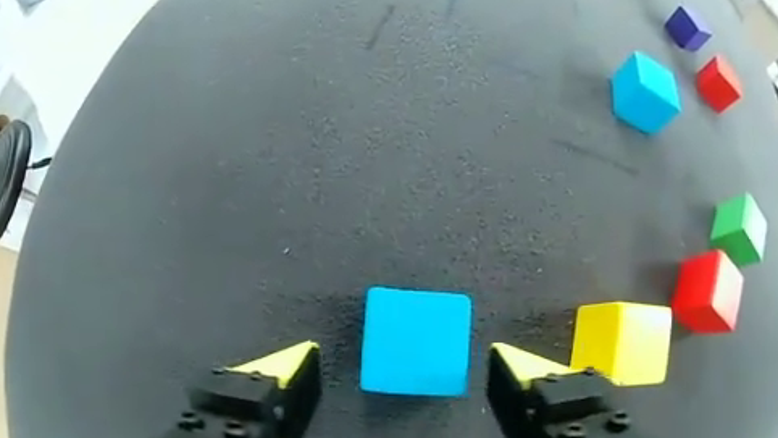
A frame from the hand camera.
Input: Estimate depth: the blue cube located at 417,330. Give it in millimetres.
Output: 96 millimetres
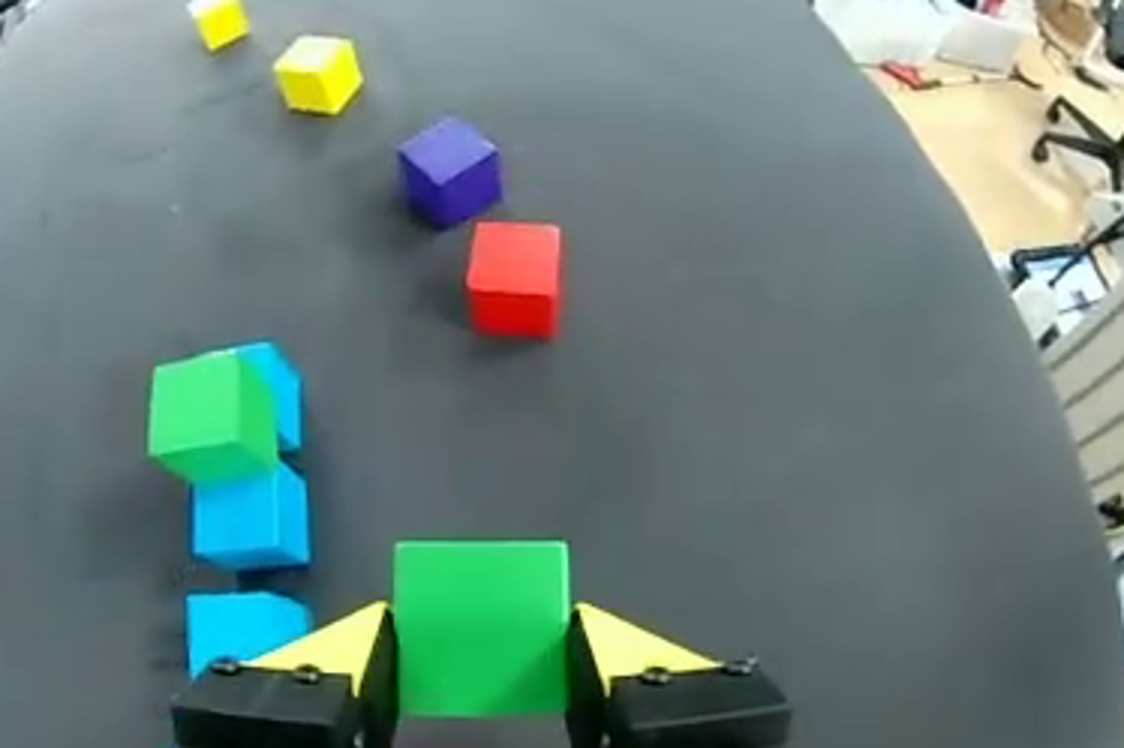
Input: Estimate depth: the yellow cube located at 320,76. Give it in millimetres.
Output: 287 millimetres
